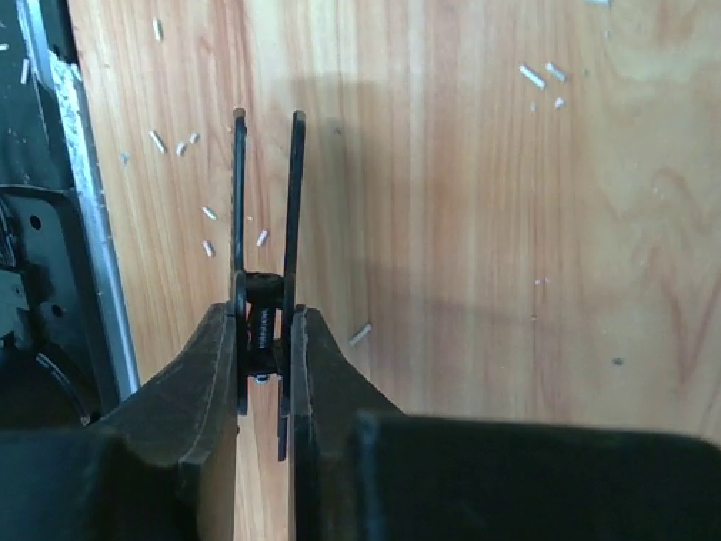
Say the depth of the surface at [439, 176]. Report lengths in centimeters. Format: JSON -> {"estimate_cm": 16.6}
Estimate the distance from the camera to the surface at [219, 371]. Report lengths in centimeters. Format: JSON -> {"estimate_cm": 10.1}
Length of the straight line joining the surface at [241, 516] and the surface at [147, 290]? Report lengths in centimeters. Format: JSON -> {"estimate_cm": 11.0}
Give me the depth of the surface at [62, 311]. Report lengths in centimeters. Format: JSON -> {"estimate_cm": 24.5}
